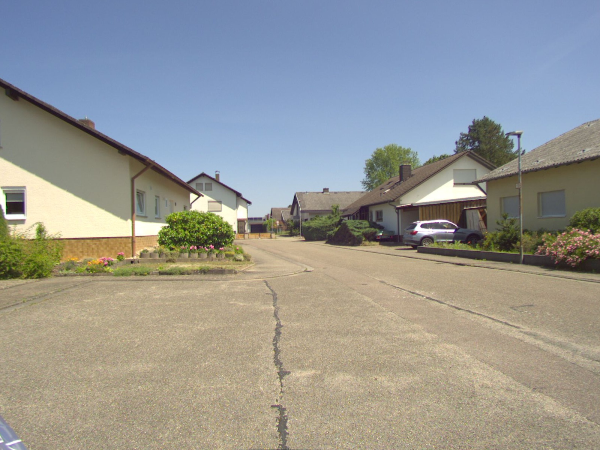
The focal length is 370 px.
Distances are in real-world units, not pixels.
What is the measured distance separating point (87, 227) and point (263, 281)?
8580 mm

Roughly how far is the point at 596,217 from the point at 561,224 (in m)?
5.15

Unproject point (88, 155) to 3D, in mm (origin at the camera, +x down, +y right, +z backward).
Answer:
(-2730, -8608, -14751)

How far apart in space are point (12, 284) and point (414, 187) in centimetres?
2542

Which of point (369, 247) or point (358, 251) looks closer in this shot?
point (358, 251)

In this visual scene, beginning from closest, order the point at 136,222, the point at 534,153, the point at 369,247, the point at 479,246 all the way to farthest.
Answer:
the point at 136,222 < the point at 479,246 < the point at 534,153 < the point at 369,247

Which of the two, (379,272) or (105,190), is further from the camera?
(105,190)

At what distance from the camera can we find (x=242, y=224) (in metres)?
59.4

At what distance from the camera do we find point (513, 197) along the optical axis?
21251 mm

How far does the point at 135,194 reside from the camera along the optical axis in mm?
15698

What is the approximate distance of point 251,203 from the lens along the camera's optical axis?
59.2m

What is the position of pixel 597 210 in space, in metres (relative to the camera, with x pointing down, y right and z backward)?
(-0.46, 10.08, -13.30)

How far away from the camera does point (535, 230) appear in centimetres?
1951

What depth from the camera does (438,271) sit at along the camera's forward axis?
1227 centimetres

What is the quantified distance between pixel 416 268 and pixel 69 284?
11013 millimetres

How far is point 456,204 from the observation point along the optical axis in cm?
2618

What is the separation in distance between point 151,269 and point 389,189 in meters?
27.6

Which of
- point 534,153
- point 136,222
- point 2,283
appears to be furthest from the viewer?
point 534,153

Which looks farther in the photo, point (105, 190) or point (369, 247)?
point (369, 247)

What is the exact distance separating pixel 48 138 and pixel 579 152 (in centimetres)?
2238

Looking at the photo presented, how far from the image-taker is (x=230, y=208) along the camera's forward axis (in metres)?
54.0

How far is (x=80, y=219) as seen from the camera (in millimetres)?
14672

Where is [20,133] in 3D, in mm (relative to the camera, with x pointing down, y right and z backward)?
(-3577, -11237, -14440)
